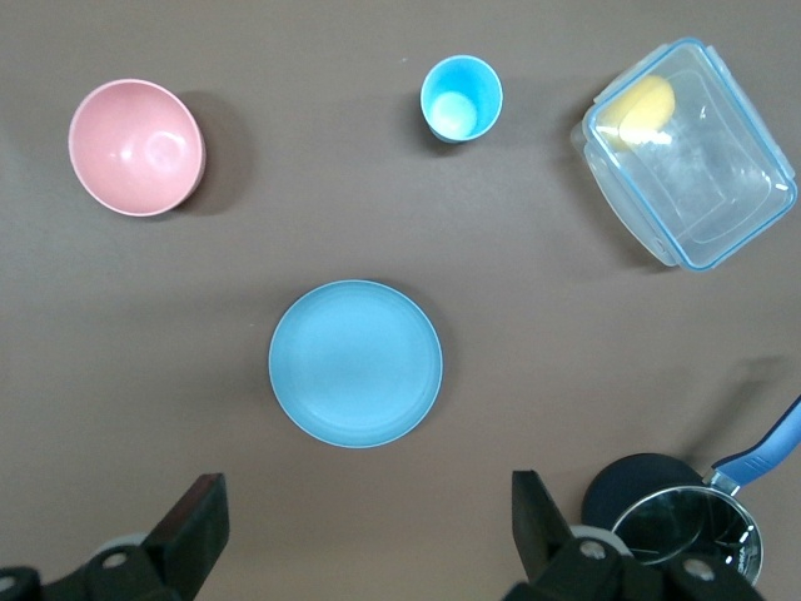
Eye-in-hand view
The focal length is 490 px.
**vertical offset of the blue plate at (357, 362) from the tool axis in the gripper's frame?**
down: 0.059 m

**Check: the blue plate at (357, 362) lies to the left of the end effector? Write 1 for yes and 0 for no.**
1

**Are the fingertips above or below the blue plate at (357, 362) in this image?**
below

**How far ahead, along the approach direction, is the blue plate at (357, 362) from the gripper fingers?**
0.410 m

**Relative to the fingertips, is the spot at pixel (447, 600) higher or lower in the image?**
lower

